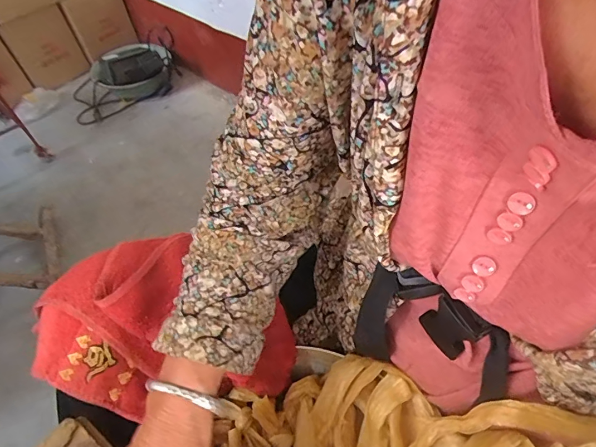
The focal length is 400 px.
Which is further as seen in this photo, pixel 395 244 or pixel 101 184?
pixel 101 184

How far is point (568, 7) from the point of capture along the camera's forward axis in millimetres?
149

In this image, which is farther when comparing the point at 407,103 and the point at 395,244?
the point at 395,244

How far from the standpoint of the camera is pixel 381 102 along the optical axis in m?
0.207

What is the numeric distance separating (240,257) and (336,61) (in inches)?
6.54

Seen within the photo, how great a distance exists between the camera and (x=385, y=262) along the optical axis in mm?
276

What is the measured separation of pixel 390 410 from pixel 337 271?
0.467 feet

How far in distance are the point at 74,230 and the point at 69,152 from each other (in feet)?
1.168

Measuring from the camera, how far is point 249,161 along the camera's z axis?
1.029 feet

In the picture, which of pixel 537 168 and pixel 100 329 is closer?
pixel 537 168

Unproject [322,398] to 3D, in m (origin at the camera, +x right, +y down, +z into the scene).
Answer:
(0.023, 0.169, 0.390)

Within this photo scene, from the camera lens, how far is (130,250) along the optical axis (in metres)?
0.438

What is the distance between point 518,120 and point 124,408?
41.3cm

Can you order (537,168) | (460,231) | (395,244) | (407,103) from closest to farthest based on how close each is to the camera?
(537,168) < (407,103) < (460,231) < (395,244)

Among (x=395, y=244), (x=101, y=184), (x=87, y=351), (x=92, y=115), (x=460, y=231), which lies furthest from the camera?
(x=92, y=115)

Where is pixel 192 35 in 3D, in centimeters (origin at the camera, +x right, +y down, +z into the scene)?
(-37.5, -66.7, 143.2)

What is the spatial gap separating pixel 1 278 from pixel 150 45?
101.5cm

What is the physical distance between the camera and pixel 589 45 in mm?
152

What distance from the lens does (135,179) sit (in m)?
1.160

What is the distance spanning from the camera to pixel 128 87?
1.343 m

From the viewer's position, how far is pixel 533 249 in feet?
0.732

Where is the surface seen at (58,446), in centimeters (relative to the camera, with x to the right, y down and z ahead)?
(-22.0, 20.4, 37.0)

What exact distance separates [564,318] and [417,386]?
18.2 cm
